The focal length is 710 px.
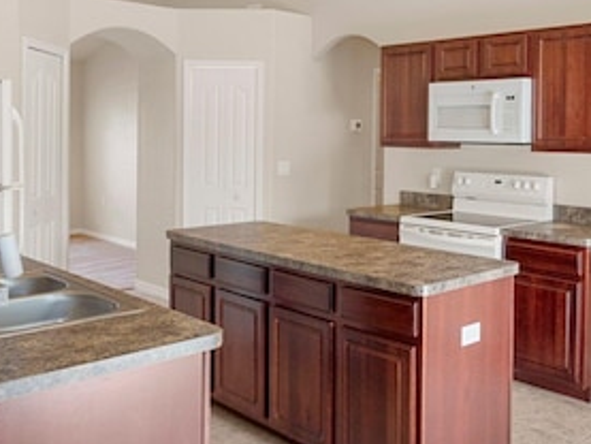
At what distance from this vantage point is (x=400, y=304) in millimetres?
2723

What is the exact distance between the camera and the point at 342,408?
3.06 metres

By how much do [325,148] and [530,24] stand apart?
2465mm

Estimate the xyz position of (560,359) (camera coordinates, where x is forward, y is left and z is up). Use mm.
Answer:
(4054, -1529, -785)

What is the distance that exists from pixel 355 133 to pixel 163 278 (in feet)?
7.32

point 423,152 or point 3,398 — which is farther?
point 423,152

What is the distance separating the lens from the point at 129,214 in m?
9.51

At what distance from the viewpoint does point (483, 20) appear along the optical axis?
16.0 ft

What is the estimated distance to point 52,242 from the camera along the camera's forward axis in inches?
229

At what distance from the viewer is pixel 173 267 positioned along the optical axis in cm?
395

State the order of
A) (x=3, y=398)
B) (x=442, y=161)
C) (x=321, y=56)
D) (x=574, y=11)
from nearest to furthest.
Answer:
(x=3, y=398) < (x=574, y=11) < (x=442, y=161) < (x=321, y=56)

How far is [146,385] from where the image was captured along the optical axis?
6.37ft

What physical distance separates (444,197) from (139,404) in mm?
3794

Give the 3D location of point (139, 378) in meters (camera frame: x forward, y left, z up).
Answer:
(1.93, 0.39, -0.40)

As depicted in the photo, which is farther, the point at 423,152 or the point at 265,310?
the point at 423,152

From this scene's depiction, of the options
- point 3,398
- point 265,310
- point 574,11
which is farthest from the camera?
point 574,11

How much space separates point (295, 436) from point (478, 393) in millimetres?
886

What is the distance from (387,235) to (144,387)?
3246mm

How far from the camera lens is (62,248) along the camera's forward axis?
603 centimetres

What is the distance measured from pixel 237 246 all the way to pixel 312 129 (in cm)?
317

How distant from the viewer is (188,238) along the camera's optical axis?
3.78 meters

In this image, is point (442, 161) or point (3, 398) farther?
point (442, 161)

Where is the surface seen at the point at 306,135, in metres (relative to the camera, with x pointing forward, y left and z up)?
(6.40, -0.11, 0.80)
